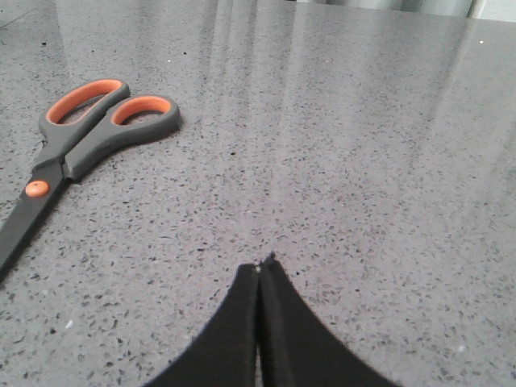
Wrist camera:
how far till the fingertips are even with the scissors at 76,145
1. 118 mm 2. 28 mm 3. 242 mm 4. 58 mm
1
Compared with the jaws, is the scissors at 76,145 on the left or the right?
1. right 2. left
2
